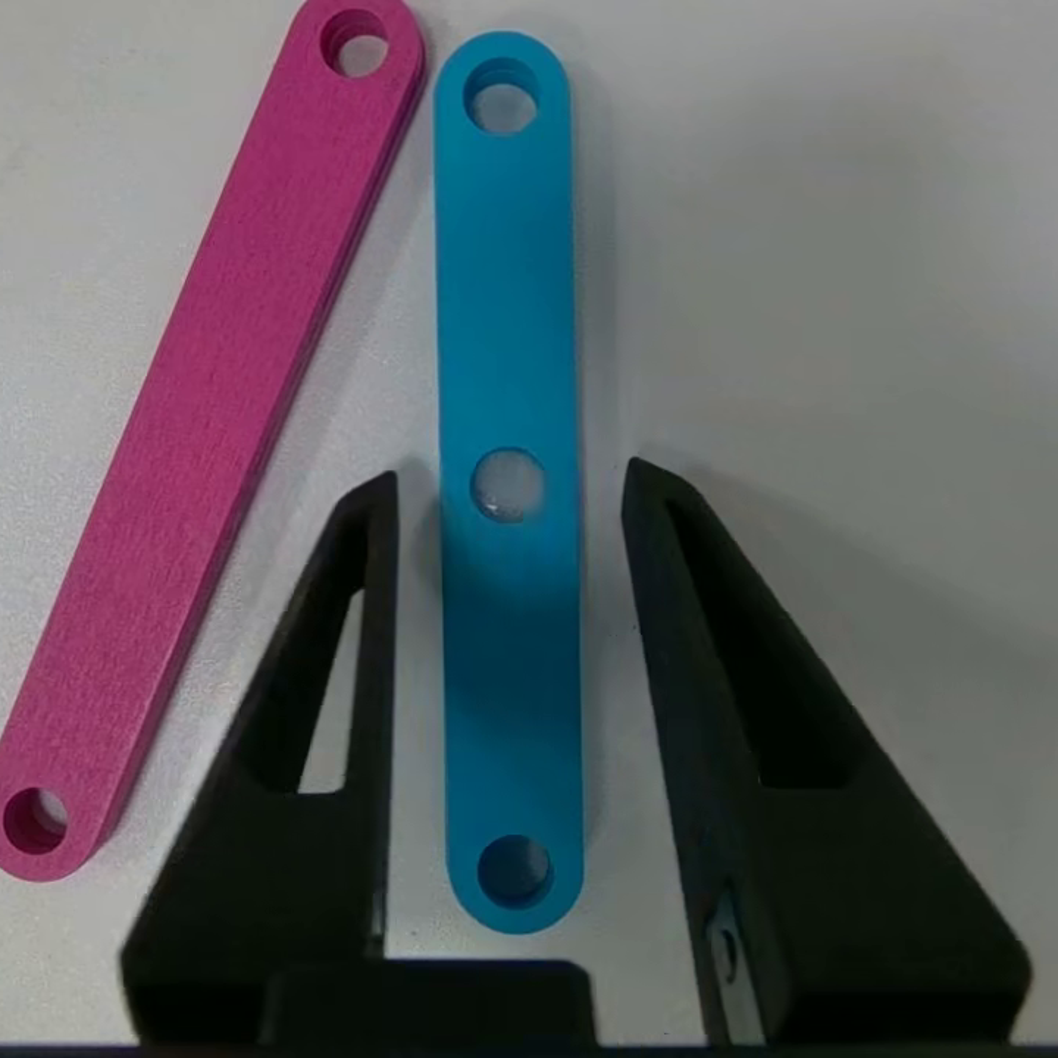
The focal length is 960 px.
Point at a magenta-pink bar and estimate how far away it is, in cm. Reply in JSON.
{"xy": [328, 127], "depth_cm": 12.6}
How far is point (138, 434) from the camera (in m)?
0.128
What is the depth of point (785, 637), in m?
0.093
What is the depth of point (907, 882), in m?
0.072
